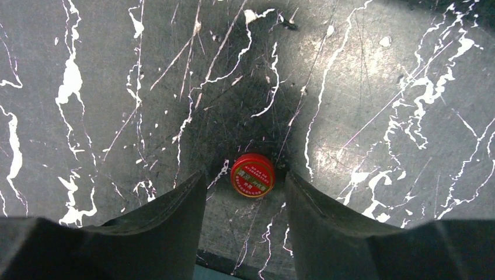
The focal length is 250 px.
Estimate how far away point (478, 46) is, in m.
0.12
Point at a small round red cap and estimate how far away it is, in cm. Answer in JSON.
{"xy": [253, 174], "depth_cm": 14.4}
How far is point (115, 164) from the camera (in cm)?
15.9
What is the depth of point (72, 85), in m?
0.14
